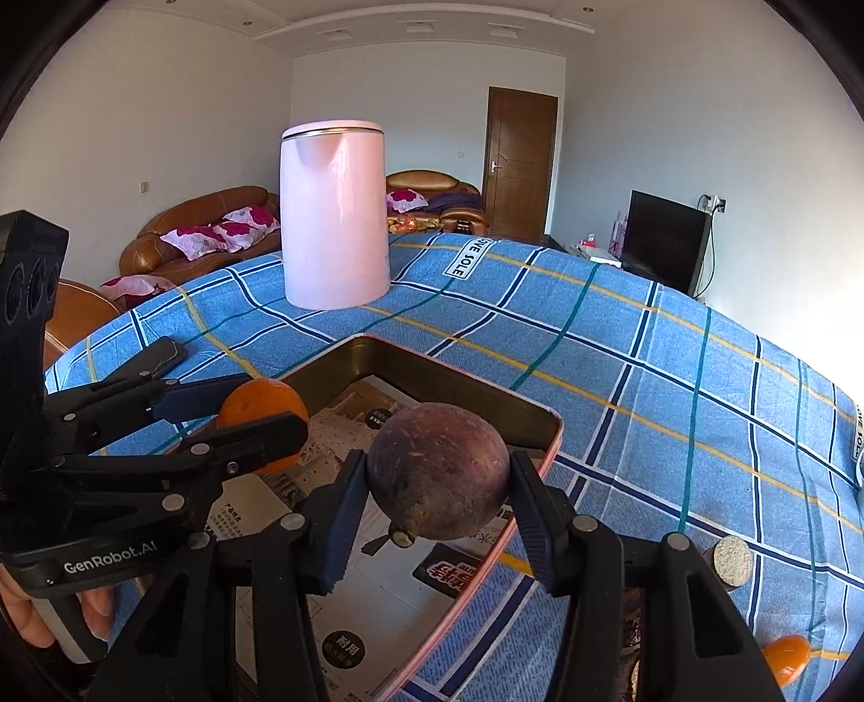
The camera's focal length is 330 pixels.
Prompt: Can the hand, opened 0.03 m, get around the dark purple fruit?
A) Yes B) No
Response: B)

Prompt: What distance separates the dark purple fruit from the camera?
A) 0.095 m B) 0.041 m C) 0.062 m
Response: A)

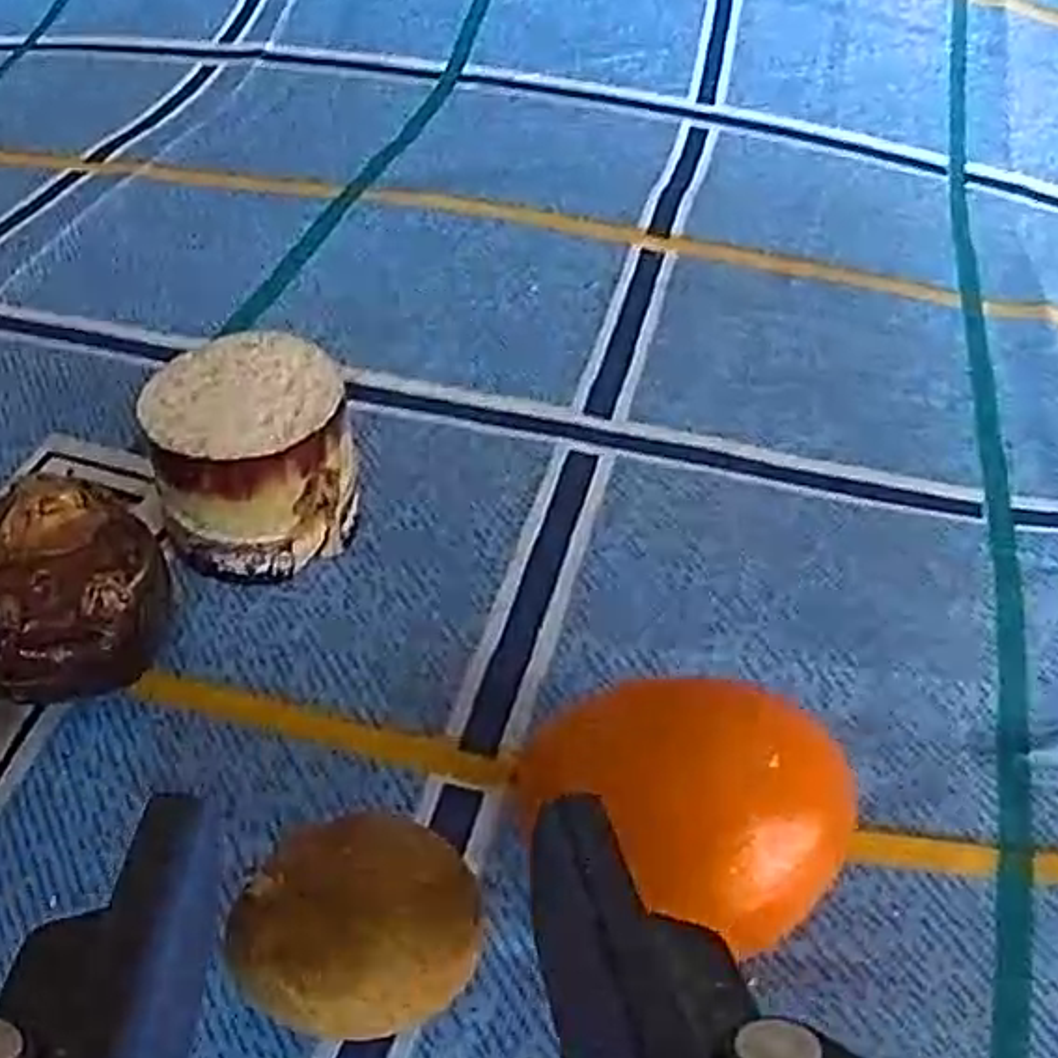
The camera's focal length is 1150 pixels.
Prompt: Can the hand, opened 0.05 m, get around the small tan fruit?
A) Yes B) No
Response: A)

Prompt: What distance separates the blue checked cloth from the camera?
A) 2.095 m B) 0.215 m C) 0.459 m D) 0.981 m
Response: B)

